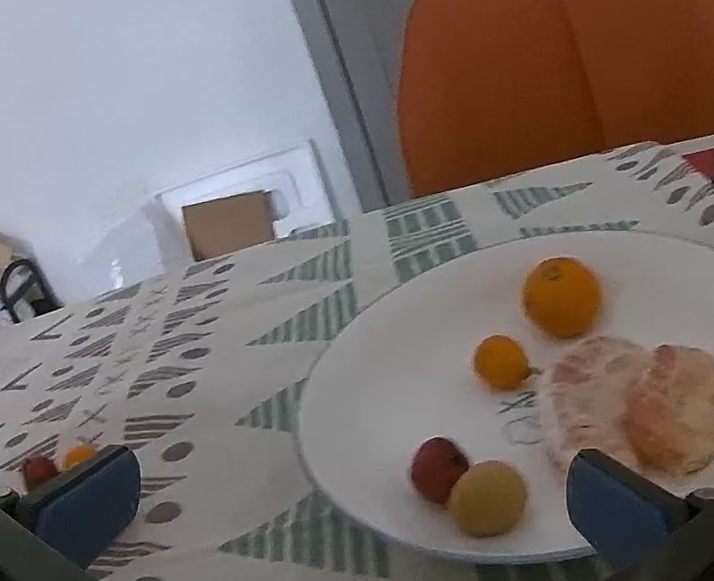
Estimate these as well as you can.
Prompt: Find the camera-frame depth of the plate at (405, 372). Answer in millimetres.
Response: 311

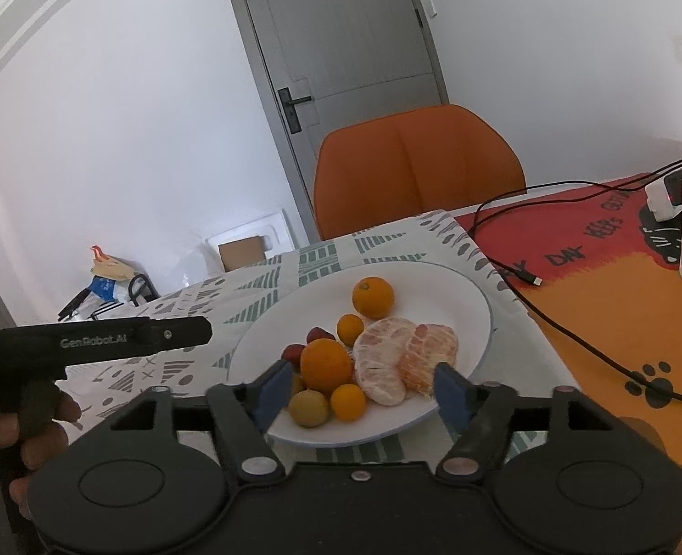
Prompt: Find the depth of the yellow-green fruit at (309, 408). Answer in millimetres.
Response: 212

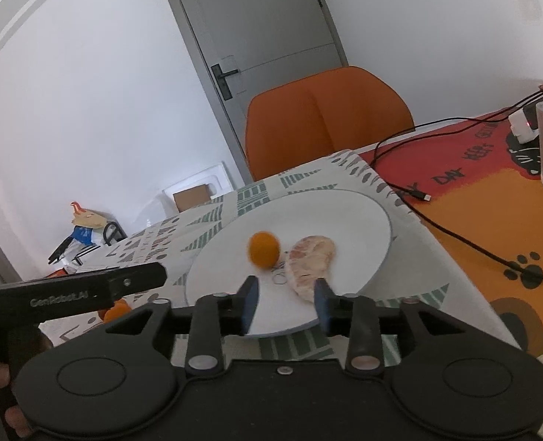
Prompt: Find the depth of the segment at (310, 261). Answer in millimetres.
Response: 251

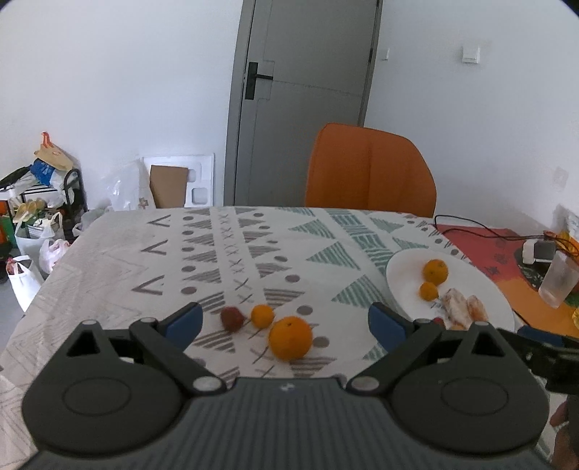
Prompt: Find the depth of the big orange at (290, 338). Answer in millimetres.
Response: 227

